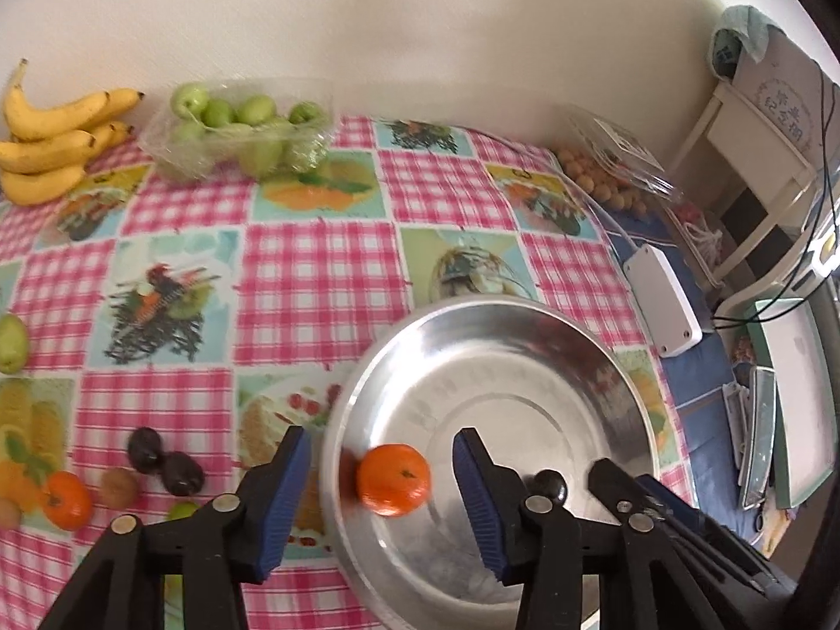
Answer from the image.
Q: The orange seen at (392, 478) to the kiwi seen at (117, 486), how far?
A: Approx. 158 mm
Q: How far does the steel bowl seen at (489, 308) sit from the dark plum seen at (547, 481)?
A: Approx. 120 mm
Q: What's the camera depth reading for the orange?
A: Approx. 172 mm
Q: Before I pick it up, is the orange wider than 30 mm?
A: Yes
